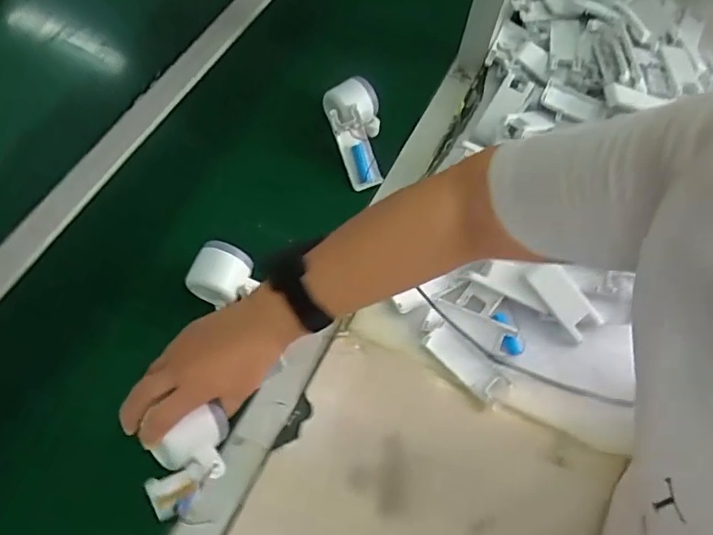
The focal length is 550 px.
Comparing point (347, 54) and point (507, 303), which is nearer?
point (507, 303)

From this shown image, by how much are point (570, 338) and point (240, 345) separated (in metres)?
0.38

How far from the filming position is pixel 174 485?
1.401 ft

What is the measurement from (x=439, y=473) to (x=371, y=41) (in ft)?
3.58

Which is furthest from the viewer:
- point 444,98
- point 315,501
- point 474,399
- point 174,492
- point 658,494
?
point 444,98

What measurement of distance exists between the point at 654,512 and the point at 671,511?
16 mm

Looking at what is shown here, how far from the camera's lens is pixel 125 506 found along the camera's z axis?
2.007 ft

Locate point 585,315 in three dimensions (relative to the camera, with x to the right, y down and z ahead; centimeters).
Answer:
(25.8, 5.4, 61.9)

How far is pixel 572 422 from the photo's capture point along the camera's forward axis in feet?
1.91

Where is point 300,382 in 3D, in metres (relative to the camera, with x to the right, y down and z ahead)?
(-0.059, 0.122, 0.586)

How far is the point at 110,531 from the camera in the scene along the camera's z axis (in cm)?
60.0

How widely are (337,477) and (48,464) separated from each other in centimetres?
31.5

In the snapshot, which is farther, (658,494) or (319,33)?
(319,33)

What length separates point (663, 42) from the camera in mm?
757

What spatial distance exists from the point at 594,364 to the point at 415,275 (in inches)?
12.29

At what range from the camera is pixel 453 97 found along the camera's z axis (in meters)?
0.77

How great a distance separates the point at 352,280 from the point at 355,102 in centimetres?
34.1

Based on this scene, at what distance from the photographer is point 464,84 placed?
77.3 centimetres

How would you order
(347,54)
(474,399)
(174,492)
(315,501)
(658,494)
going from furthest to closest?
(347,54), (474,399), (315,501), (174,492), (658,494)

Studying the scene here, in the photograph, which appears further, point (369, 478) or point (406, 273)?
point (369, 478)

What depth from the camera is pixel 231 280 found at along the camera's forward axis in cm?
59.5

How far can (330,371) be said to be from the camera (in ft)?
1.95

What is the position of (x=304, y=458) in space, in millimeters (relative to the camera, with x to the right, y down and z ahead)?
(-53, 192, 555)
